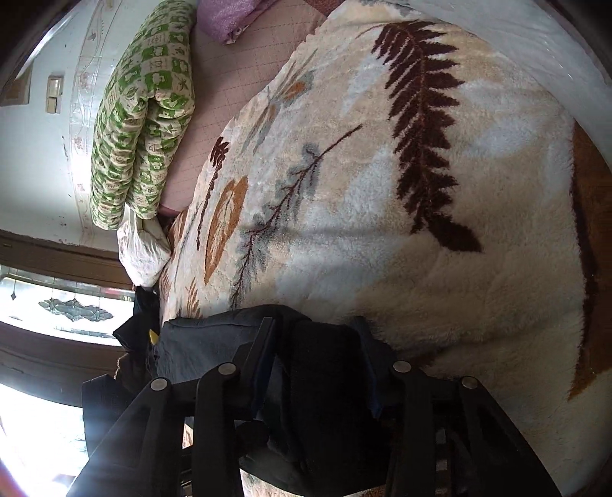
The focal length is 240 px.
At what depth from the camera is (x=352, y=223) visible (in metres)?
0.134

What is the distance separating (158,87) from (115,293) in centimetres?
140.5

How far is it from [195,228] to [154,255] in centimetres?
30.2

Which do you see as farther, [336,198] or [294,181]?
[294,181]

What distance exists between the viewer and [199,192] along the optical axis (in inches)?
19.02

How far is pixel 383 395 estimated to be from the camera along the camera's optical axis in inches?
2.69

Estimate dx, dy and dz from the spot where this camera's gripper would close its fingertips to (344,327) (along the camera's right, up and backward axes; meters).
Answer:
(0.015, 0.004, 0.015)

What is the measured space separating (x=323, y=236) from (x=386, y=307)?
0.207ft

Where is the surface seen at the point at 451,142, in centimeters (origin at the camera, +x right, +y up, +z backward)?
(6.9, 5.9, -9.0)

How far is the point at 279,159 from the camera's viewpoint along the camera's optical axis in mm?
211

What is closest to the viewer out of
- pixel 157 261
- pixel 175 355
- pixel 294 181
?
pixel 294 181

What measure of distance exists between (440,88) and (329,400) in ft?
0.585

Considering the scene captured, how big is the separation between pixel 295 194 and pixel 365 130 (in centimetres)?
7.5

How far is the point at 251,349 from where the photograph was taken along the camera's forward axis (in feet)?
0.308

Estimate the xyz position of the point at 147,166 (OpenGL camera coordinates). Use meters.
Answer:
(-0.347, 0.202, -0.378)

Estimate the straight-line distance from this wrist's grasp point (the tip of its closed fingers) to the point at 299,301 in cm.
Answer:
3.3

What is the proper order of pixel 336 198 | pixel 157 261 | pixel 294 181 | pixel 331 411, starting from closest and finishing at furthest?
pixel 331 411, pixel 336 198, pixel 294 181, pixel 157 261

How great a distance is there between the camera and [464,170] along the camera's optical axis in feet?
0.282

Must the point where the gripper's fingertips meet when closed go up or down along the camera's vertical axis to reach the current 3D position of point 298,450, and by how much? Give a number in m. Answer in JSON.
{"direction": "down", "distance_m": 0.058}

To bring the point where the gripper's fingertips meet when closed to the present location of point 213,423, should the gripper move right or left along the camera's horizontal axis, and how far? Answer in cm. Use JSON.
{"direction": "left", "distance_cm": 3.0}

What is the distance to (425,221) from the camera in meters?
0.099

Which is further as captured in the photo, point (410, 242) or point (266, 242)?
point (266, 242)

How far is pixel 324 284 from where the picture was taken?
14.2 cm

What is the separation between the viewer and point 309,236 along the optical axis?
15.9 cm

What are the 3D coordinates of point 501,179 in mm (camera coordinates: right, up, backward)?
(81, 36, -72)

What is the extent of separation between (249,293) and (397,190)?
16.6cm
